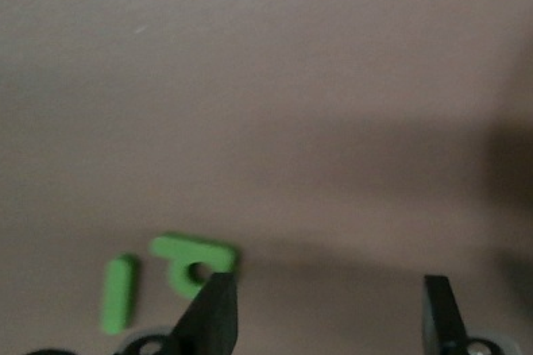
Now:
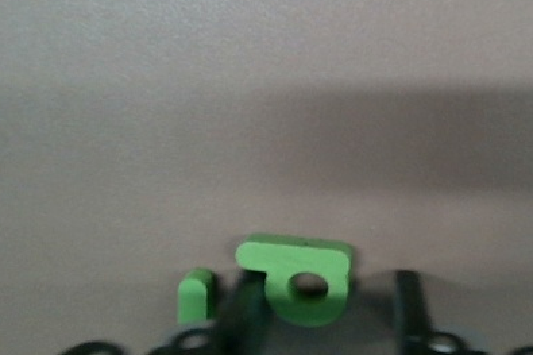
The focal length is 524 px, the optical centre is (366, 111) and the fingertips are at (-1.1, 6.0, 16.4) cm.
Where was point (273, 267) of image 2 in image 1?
[176, 257]
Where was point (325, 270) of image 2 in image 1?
[215, 262]
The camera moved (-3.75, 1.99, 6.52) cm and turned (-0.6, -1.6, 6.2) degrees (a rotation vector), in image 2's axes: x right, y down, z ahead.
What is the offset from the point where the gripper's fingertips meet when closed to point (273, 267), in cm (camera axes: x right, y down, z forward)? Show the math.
In image 1: (176, 257)
Lens distortion: small
Corrected for the turn = (176, 257) rotated by (0.6, 1.6, -6.2) degrees = (209, 268)
Parallax in x = 209 − 273 = -64 px
Pixels from centre = 209 − 366 = -157 px
Depth = (focal length × move right − pixels from centre × move ahead) ÷ parallax = (524 × (-3.75) − (-157) × 6.52) ÷ (-64) = (-1965 − (-1023.64)) ÷ (-64) = -941.36 ÷ (-64) = 14.7 cm
Right of the camera = (x − centre x) × depth ÷ focal length = (273 − 366) × 14.7 ÷ 524 = -2.6 cm
Down from the camera = (y − centre y) × depth ÷ focal length = (267 − 111) × 14.7 ÷ 524 = 4.4 cm
Offset = (right, down, depth) − fingertips = (-2.6, 4.4, 14.7) − (-1.1, 6.0, 16.4) = (-1.5, -1.6, -1.7) cm
Is that point where the fingertips would close? maybe
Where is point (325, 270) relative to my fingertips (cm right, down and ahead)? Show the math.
In image 1: (215, 262)
Lens distortion: small
Corrected for the turn = (215, 262) rotated by (0.6, 1.6, -6.2) degrees = (248, 269)
Parallax in x = 248 − 325 = -77 px
Pixels from centre = 248 − 366 = -118 px
Depth = (focal length × move right − pixels from centre × move ahead) ÷ parallax = (524 × (-3.75) − (-118) × 6.52) ÷ (-77) = (-1965 − (-769.36)) ÷ (-77) = -1195.64 ÷ (-77) = 15.5 cm
Right of the camera = (x − centre x) × depth ÷ focal length = (325 − 366) × 15.5 ÷ 524 = -1.2 cm
Down from the camera = (y − centre y) × depth ÷ focal length = (270 − 111) × 15.5 ÷ 524 = 4.7 cm
Offset = (right, down, depth) − fingertips = (-1.2, 4.7, 15.5) − (-1.1, 6.0, 16.4) = (-0.1, -1.3, -0.9) cm
Is that point where the fingertips would close? maybe
